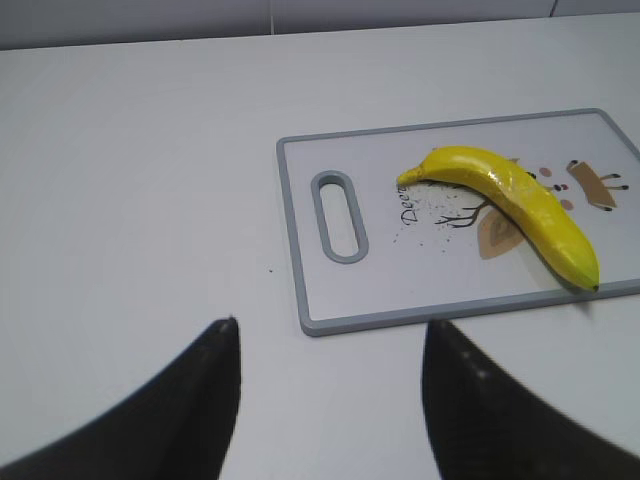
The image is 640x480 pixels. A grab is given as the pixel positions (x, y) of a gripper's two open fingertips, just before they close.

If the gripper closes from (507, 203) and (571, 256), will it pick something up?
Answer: No

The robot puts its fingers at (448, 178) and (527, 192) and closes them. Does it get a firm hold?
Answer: No

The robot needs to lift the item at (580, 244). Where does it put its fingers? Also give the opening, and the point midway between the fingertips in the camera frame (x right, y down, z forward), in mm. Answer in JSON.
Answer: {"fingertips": [[506, 250], [558, 197]], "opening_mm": 86, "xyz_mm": [182, -2, 427]}

